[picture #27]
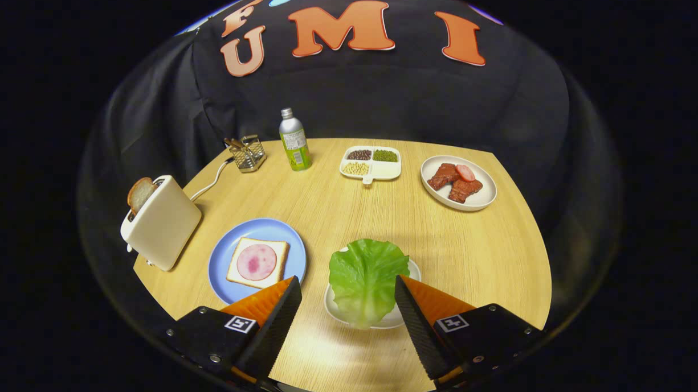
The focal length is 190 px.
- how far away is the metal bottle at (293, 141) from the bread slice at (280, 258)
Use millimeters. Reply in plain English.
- Taking depth into account, the bread slice at (280, 258) and the metal bottle at (293, 141) are 321 mm apart.
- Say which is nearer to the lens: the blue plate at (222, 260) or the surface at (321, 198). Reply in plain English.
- Comparing how far the blue plate at (222, 260) and the surface at (321, 198) are from the camera, the nearer is the blue plate at (222, 260).
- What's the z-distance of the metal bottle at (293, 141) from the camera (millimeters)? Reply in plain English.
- The depth of the metal bottle at (293, 141) is 441 mm.
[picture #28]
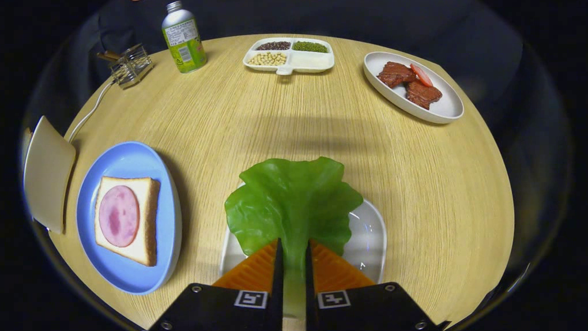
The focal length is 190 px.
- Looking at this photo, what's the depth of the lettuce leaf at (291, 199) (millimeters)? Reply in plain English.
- Seen from the camera, the lettuce leaf at (291, 199) lies at a depth of 144 mm.
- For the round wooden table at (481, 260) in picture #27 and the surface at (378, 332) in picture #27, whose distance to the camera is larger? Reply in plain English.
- Depth comparison of the round wooden table at (481, 260) in picture #27 and the surface at (378, 332) in picture #27: the farther is the round wooden table at (481, 260) in picture #27.
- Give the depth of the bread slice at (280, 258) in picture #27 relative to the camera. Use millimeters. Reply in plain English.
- The range from the camera to the bread slice at (280, 258) in picture #27 is 282 mm.
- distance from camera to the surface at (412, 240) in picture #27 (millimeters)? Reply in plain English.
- The distance from the camera to the surface at (412, 240) in picture #27 is 315 mm.
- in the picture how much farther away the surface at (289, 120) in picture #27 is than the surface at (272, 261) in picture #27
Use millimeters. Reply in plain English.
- The extra depth of the surface at (289, 120) in picture #27 over the surface at (272, 261) in picture #27 is 140 mm.
